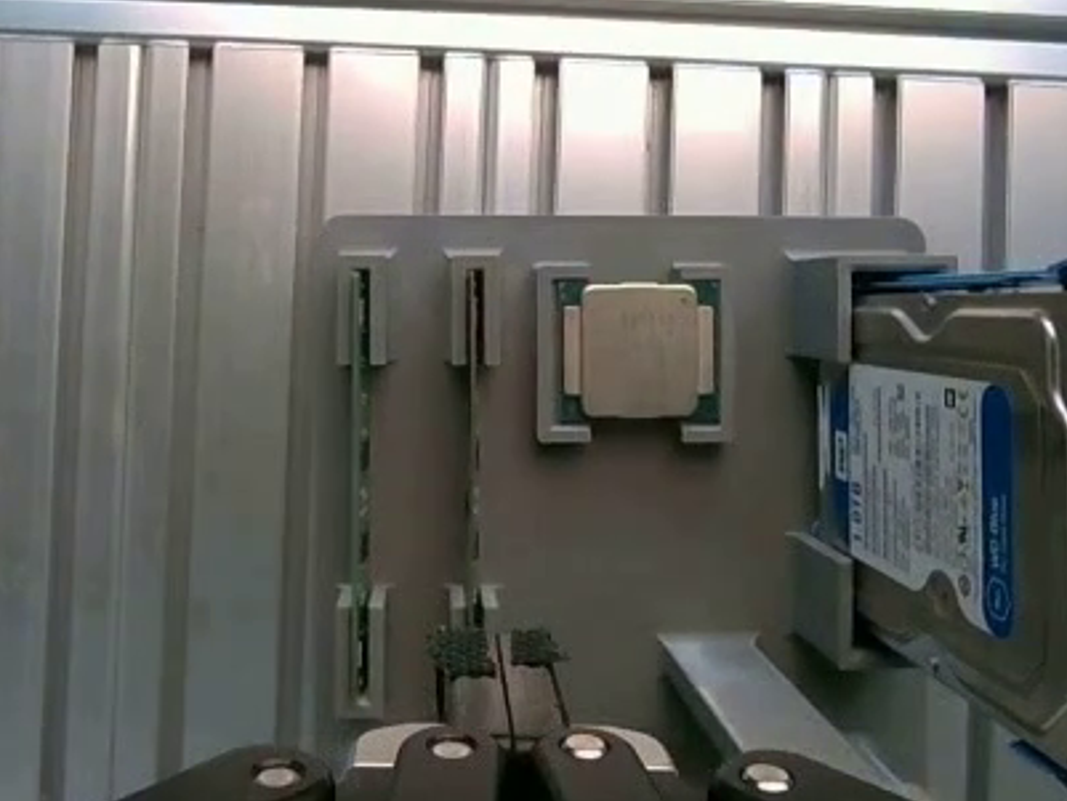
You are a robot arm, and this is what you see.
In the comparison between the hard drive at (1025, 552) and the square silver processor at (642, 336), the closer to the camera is the hard drive.
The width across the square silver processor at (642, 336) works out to 0.04 m.
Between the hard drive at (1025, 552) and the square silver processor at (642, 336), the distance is 0.13 m.
